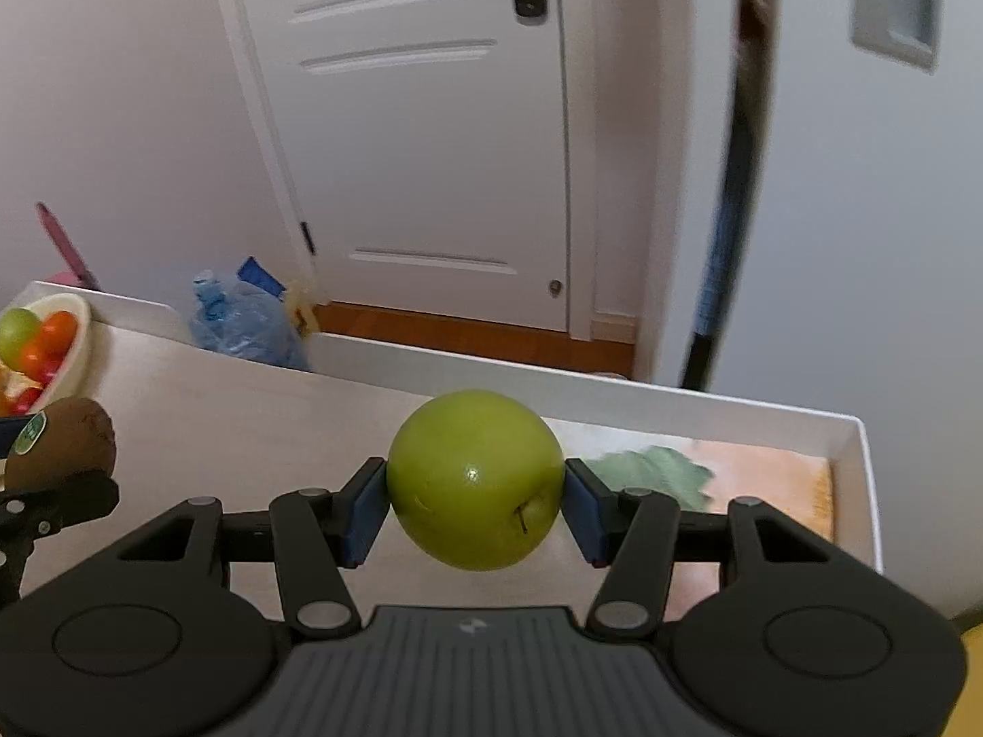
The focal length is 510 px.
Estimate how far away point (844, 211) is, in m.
0.18
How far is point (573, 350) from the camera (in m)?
1.33
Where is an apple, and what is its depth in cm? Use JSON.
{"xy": [477, 471], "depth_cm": 11.4}
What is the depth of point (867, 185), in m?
0.17
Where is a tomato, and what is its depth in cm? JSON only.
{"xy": [58, 327], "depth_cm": 27.8}
